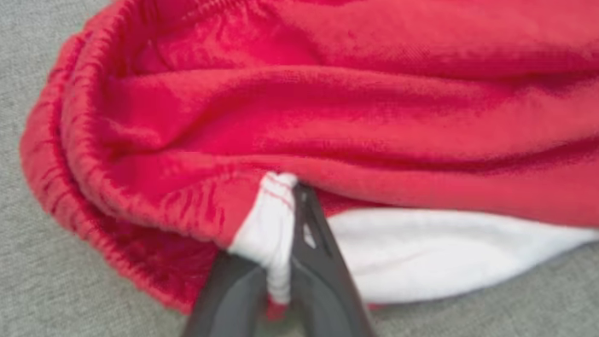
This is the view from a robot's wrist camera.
> Range to the surface at [331, 90]?
(a) 184 mm
(b) 106 mm
(b) 106 mm
> Would you say the surface at [105, 315] lies more than 50 mm from where the camera is?
(a) Yes
(b) No
(a) Yes
> Tell me how far into the scene the surface at [356, 33] sits, measured from the camera.
(a) 111 mm
(b) 193 mm
(a) 111 mm
> Give the 3D distance separating the surface at [544, 213] and the surface at [356, 33].
(a) 47 mm
(b) 67 mm
(b) 67 mm
> Find the distance between the surface at [58, 320] and the camera.
(a) 45 mm
(b) 98 mm
(b) 98 mm
